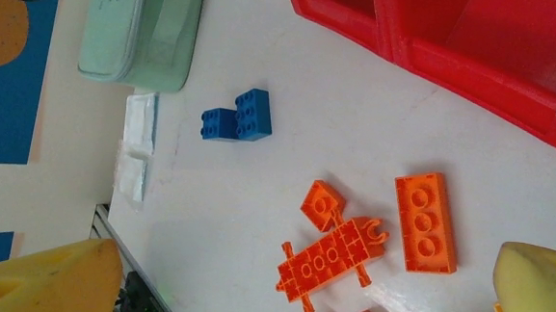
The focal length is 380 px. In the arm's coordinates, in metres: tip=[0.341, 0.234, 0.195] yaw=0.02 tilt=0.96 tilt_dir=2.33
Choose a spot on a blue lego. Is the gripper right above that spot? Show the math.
Blue lego: pixel (241, 117)
Going straight down, the gripper lands at: (519, 221)
Offset right in the image ~ -0.247 m
Offset up in the image ~ 0.093 m
Image right, in the arm's axes = (cos(yaw), sin(yaw)) = (cos(0.02), sin(0.02)) = (1.000, 0.020)
Image up, in the arm's axes = (-sin(yaw), cos(yaw)) = (-0.020, 1.000)
Move = offset right * image right + offset up * image up = -0.247 * (1.000, 0.020) + 0.093 * (-0.020, 1.000) = (-0.249, 0.088) m
Target = tip + move = (0.341, 0.234) + (-0.249, 0.088) = (0.092, 0.322) m
Distance to move = sqrt((-0.249)**2 + 0.088**2) = 0.264 m
Lined up (within 0.02 m)? 0.264 >= 0.02, so no
